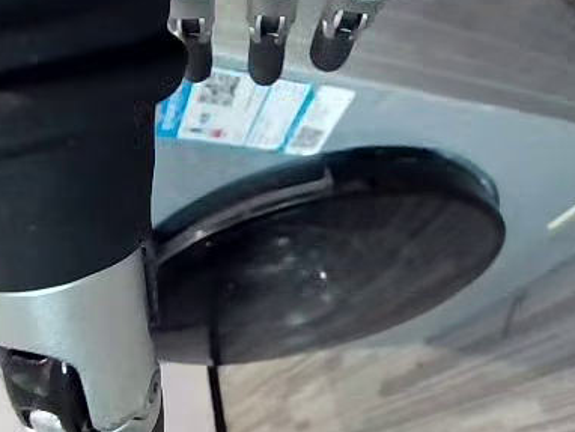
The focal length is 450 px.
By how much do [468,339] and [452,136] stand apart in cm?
60.8

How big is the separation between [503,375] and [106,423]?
87.8 centimetres

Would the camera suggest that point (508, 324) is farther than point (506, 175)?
Yes

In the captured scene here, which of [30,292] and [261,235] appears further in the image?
[261,235]

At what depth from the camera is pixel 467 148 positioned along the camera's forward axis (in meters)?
0.398

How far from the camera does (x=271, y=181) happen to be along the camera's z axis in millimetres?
339

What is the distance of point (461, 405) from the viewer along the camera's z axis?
900 mm

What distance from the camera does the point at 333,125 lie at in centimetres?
32.6

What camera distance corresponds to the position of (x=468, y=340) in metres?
0.881

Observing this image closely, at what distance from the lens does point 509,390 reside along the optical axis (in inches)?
32.16

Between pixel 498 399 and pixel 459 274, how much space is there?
0.406 m

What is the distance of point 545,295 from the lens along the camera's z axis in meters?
0.762

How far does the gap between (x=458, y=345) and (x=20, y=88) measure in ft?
3.126

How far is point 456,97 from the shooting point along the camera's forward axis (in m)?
0.362

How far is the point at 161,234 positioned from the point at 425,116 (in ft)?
0.734

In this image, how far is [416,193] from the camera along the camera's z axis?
14.72 inches

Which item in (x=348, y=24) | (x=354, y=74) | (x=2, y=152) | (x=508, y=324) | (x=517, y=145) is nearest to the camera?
(x=2, y=152)

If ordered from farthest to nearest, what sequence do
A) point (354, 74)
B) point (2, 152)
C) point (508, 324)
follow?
point (508, 324)
point (354, 74)
point (2, 152)

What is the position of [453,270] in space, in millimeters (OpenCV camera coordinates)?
(177, 57, 529)

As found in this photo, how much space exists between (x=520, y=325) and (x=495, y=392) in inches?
4.99

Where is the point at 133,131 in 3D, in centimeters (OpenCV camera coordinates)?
(-1.9, -1.0, 5.4)

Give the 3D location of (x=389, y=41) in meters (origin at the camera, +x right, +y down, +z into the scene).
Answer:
(0.079, -0.138, 0.368)
